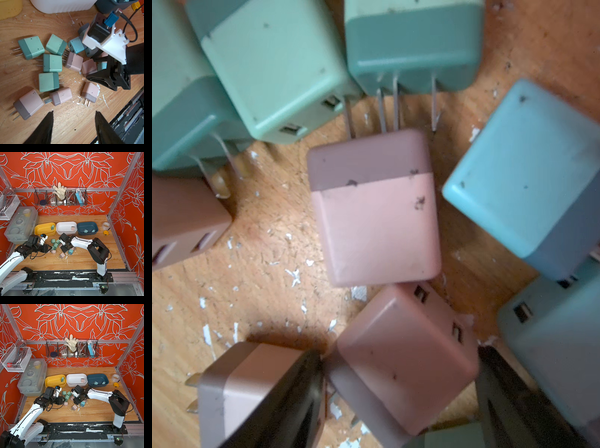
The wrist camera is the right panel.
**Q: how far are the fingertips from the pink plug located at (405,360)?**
About 1.4 cm

